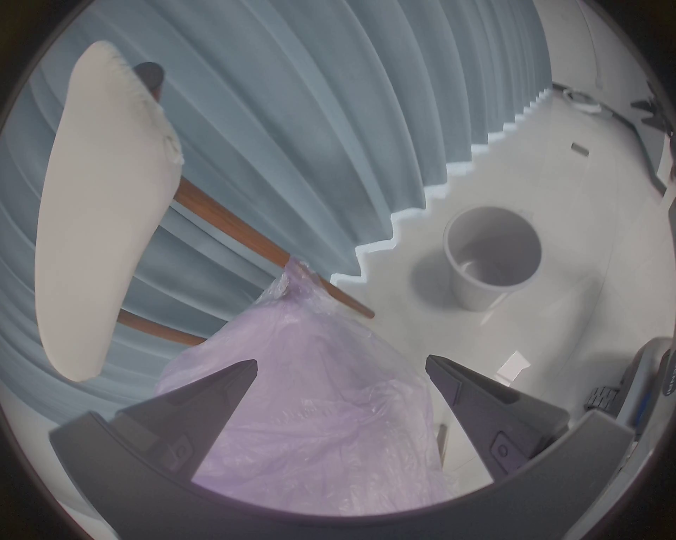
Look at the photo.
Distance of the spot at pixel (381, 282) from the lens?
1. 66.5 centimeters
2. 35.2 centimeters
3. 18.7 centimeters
1. 66.5 centimeters
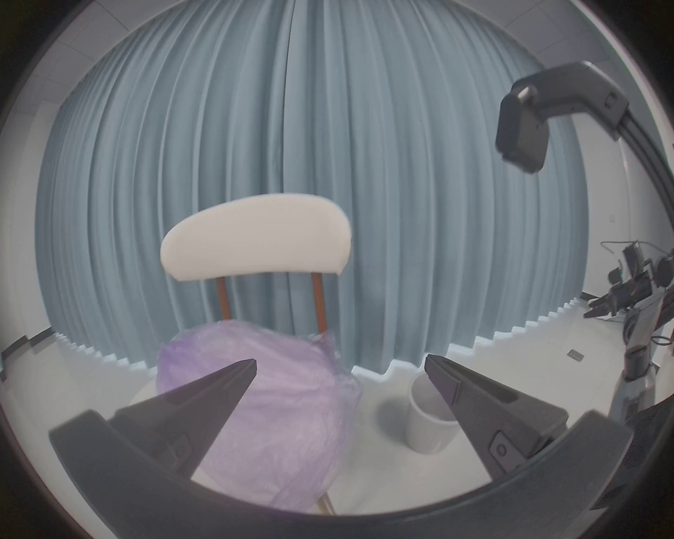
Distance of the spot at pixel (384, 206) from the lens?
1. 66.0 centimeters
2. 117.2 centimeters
1. 66.0 centimeters
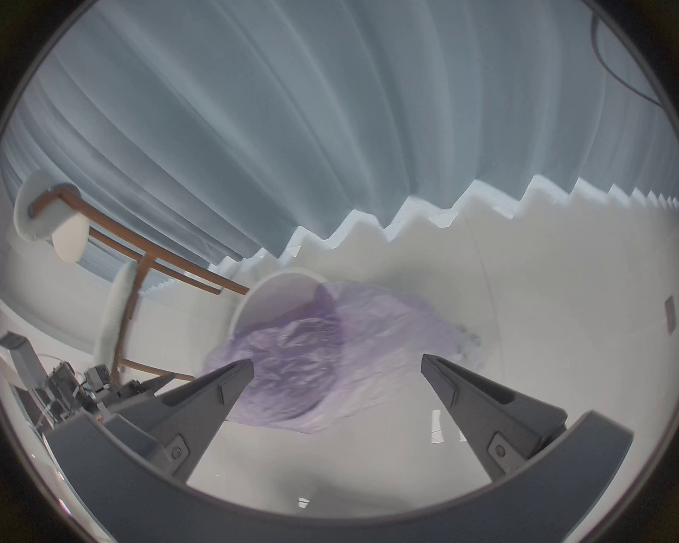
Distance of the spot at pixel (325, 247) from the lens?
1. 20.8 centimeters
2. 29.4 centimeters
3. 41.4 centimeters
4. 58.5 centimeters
4. 58.5 centimeters
